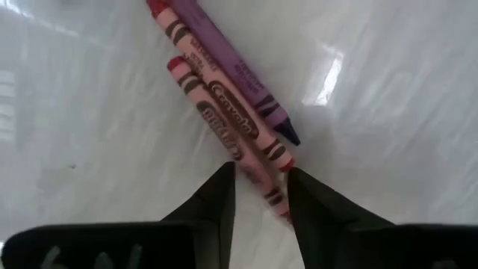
Pick right or left: where is the red crayon at x=224, y=127 relative to the gripper jaws in the photo?
A: right
B: left
Answer: B
Looking across the image horizontally, which side of the purple crayon at x=232, y=66 are the gripper fingers on?
A: left
B: right
Answer: B
If someone slid the red crayon at x=224, y=127 over to the purple crayon at x=232, y=66, would it travel up or down in the frame?
A: down
B: up
Answer: B
